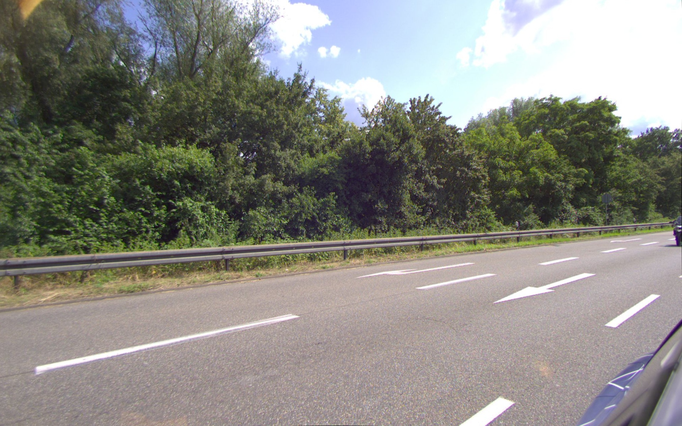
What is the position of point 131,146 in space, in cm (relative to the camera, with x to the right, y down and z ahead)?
(-830, -245, 1426)

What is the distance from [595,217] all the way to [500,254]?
23.9m

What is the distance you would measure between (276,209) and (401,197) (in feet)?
21.7

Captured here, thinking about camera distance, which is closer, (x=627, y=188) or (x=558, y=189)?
(x=558, y=189)

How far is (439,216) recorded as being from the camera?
65.5 feet

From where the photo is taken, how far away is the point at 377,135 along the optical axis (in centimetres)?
1718

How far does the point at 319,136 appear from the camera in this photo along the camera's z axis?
2293 centimetres

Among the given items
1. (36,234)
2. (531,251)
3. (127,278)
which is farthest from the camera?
(531,251)

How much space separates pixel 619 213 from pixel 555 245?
2561cm

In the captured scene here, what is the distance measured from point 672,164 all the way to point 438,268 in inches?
2261

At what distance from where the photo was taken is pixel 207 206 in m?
12.6

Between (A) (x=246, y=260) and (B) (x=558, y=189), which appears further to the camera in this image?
(B) (x=558, y=189)

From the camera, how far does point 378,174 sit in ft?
57.1

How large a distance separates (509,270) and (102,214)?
11707 millimetres

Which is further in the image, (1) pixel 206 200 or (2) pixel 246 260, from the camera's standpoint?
(1) pixel 206 200

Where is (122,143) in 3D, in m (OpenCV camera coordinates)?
(-8.59, -2.52, 14.14)

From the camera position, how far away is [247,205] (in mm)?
14243

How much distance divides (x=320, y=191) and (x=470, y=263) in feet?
24.3

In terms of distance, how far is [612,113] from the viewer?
116 ft

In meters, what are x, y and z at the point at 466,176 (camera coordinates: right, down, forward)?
(8.21, -1.94, 22.27)

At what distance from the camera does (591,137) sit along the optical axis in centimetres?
3502

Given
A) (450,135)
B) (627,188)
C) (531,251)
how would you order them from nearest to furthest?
1. (531,251)
2. (450,135)
3. (627,188)

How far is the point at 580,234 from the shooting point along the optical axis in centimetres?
2368
